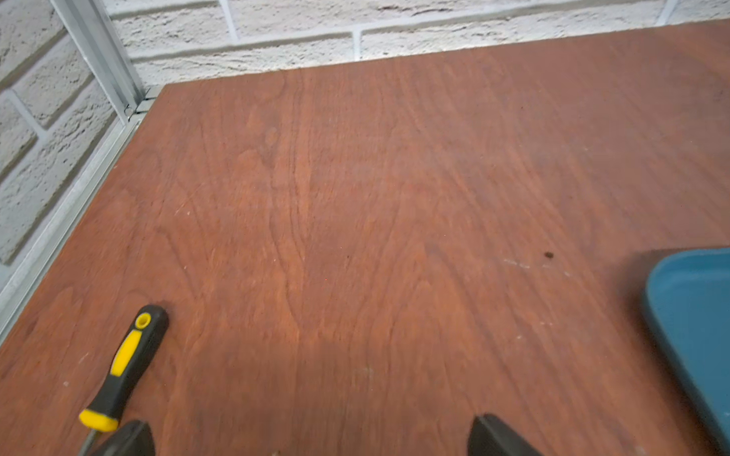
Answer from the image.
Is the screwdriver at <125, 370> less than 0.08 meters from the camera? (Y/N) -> N.
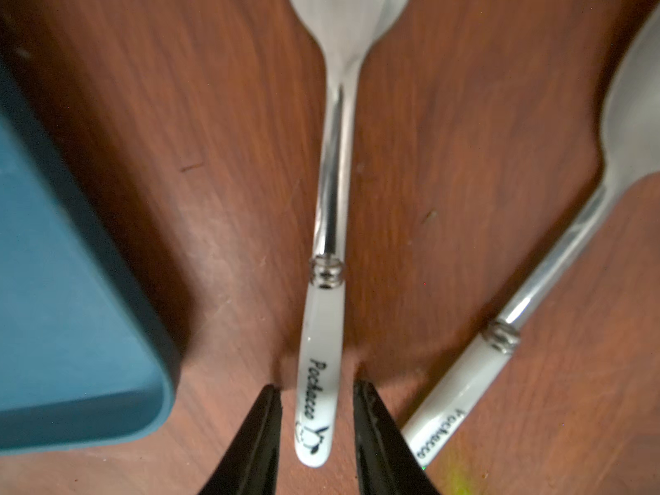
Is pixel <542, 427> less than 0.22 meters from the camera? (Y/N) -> Y.
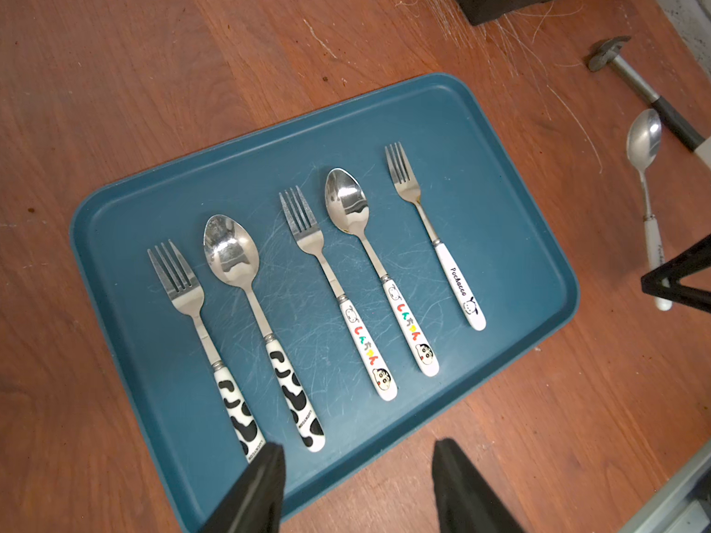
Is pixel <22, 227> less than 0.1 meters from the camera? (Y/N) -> N.
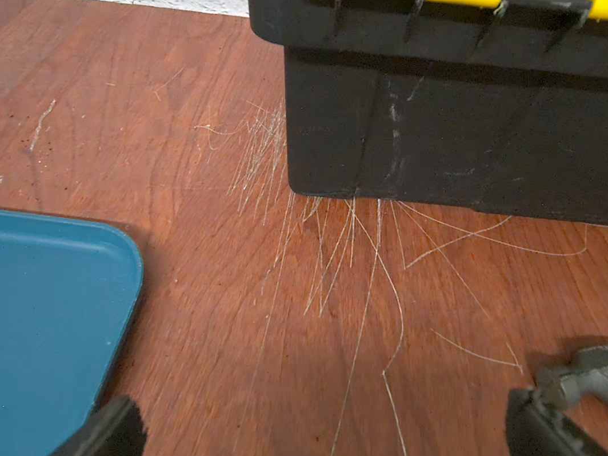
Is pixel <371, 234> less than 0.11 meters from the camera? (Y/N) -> N.
